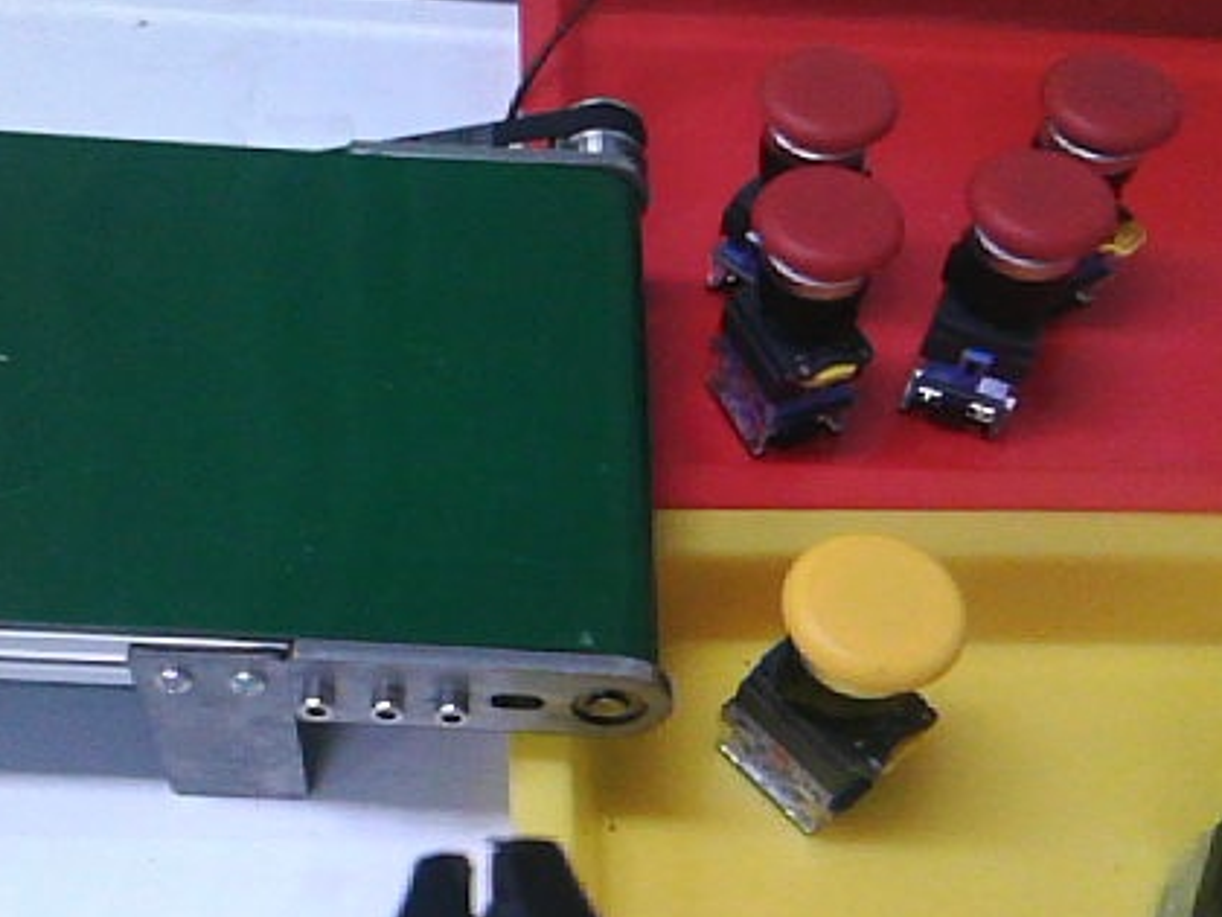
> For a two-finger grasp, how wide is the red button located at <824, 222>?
3.7 cm
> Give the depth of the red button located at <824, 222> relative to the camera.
35.8 cm
